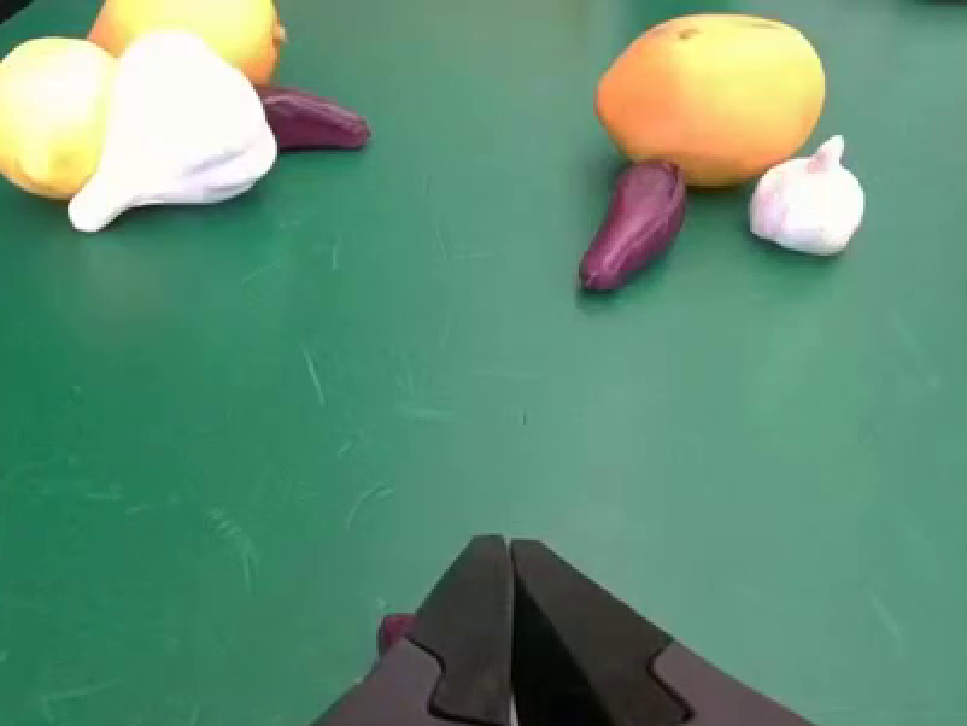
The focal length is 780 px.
**Question:** Can you estimate how wide the eggplant at (645, 213) actually is? Reply in plain English.
**Answer:** 0.022 meters, roughly.

